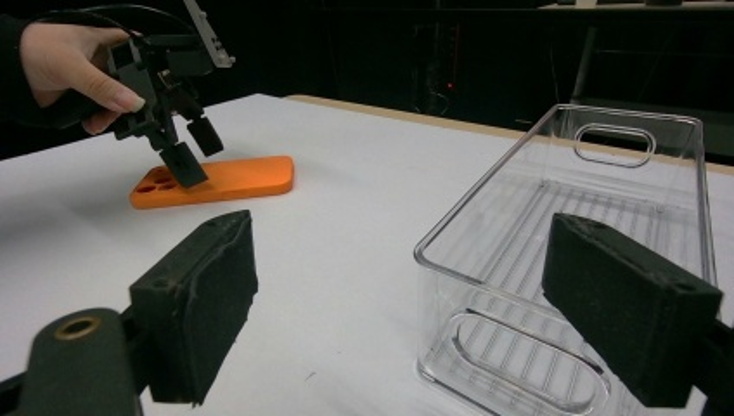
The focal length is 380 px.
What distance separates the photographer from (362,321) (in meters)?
0.22

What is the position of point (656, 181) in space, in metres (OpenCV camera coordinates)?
(0.237, -0.021, 0.304)

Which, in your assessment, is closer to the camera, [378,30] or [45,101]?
[45,101]

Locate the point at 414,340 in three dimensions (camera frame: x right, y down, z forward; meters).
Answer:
(0.027, 0.073, 0.206)

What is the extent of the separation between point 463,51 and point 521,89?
1.274 feet

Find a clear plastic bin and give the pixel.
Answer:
[518, 240]

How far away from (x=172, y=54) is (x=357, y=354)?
0.942 feet

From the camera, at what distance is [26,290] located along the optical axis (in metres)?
0.26

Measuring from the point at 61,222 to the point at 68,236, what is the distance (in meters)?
0.03

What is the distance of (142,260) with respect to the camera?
0.28m

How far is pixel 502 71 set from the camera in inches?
74.63

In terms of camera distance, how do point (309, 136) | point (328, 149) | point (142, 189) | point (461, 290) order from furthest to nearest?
1. point (309, 136)
2. point (328, 149)
3. point (142, 189)
4. point (461, 290)

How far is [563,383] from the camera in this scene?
0.18 meters

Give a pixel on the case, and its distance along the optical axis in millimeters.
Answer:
(232, 177), 374 millimeters

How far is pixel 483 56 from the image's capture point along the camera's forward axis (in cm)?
194.4

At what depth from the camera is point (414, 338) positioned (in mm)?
207

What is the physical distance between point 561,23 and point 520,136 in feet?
2.29

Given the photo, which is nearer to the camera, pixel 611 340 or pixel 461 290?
pixel 611 340

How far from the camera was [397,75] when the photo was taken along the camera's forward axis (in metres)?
1.72
